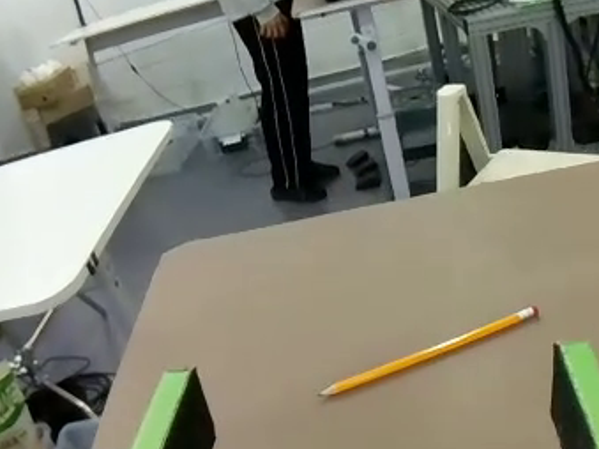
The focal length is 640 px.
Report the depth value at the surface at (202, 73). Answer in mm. Close to 3904 millimeters.
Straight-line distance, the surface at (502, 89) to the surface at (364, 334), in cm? Looks like 253.1 centimeters.
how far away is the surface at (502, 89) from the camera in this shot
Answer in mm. Maybe 2791 millimeters.
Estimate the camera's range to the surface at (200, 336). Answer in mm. Close to 577 millimeters.
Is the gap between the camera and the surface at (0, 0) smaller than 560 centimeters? Yes.
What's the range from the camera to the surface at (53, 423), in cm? 173.8 centimeters.
